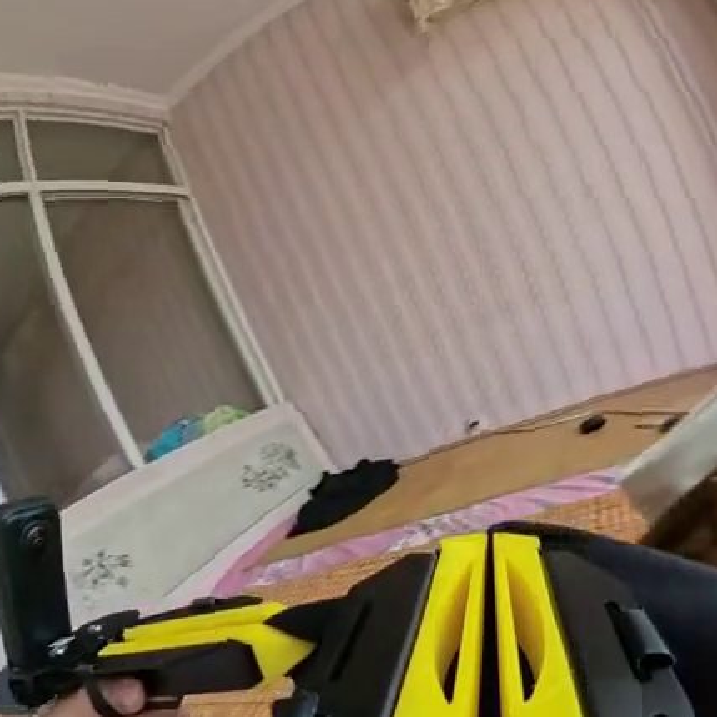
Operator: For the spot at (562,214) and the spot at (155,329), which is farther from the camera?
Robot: The spot at (155,329)
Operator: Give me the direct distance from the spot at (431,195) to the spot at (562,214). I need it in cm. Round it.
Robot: ~62 centimetres
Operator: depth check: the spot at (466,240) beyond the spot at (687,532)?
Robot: Yes
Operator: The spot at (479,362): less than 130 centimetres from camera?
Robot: No
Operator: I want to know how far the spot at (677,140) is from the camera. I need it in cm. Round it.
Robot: ~174 centimetres
